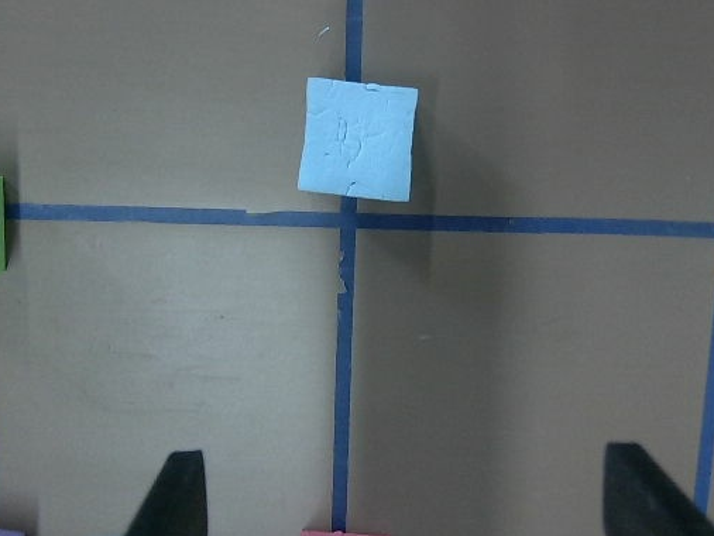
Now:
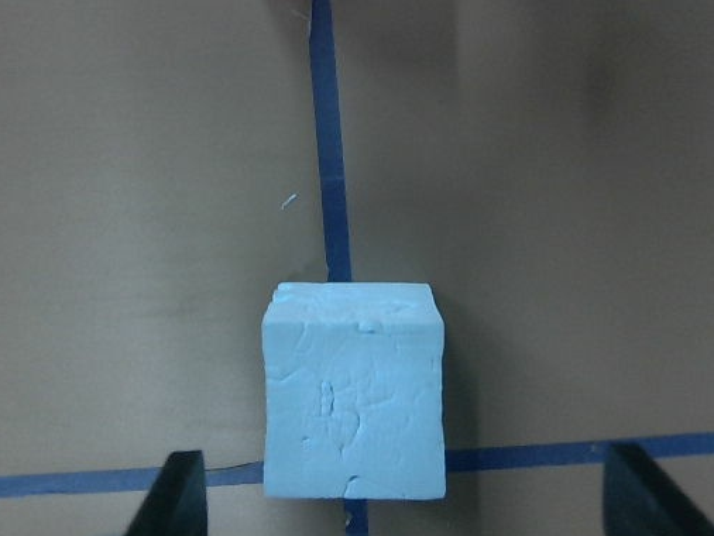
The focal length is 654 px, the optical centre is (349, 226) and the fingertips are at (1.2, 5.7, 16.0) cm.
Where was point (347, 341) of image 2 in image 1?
[359, 94]
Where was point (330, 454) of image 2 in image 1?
[341, 166]
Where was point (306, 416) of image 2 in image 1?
[329, 140]
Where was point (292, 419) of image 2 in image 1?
[320, 141]
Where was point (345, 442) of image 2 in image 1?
[350, 159]
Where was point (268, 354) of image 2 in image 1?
[309, 97]
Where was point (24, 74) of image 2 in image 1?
out of view
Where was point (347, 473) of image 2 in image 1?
[350, 180]
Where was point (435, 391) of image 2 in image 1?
[408, 131]
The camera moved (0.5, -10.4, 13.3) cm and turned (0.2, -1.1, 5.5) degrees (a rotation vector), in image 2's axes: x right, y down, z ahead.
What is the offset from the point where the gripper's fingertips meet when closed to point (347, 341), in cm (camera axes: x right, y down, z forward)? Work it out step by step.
Same point in image 1: (359, 94)
Lens distortion: small
Without the rotation = (359, 94) rotated by (-0.2, 1.1, -5.5) degrees = (359, 95)
Disparity in y = 95 - 341 = -246 px
Pixels from centre = 95 - 226 = -131 px
Depth = (focal length * move down - pixels from centre * move ahead) / disparity = (654 * (-10.4) - (-131) * 13.3) / (-246) = (-6801.6 - (-1742.3)) / (-246) = -5059.3 / (-246) = 20.6 cm
Right of the camera = (x - centre x) * depth / focal length = (347 - 349) * 20.6 / 654 = -0.1 cm
Down from the camera = (y - centre y) * depth / focal length = (341 - 226) * 20.6 / 654 = 3.6 cm
From the fingertips = (right, down, depth) - fingertips = (-0.1, 3.6, 20.6) - (1.2, 5.7, 16.0) = (-1.3, -2.1, 4.6) cm
Between the fingers? no
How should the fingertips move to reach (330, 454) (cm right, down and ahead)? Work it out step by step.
Same point in image 1: (341, 166)
Lens distortion: small
Without the rotation = (341, 166) rotated by (-0.2, 1.1, -5.5) degrees = (348, 169)
Disparity in y = 169 - 454 = -285 px
Pixels from centre = 169 - 226 = -57 px
Depth = (focal length * move down - pixels from centre * move ahead) / disparity = (654 * (-10.4) - (-57) * 13.3) / (-285) = (-6801.6 - (-758.1)) / (-285) = -6043.5 / (-285) = 21.2 cm
Right of the camera = (x - centre x) * depth / focal length = (330 - 349) * 21.2 / 654 = -0.6 cm
Down from the camera = (y - centre y) * depth / focal length = (454 - 226) * 21.2 / 654 = 7.4 cm
From the fingertips = (right, down, depth) - fingertips = (-0.6, 7.4, 21.2) - (1.2, 5.7, 16.0) = (-1.8, 1.7, 5.2) cm
Between the fingers? no
